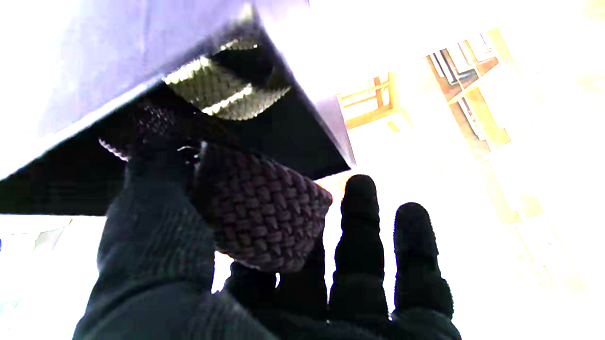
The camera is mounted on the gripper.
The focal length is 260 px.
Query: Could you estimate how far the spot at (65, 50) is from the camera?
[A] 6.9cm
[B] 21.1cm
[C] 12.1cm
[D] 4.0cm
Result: A
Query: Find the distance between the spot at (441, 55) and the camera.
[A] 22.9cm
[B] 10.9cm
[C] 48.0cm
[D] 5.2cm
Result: C
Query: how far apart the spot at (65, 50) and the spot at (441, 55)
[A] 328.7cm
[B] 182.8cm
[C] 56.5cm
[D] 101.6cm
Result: C
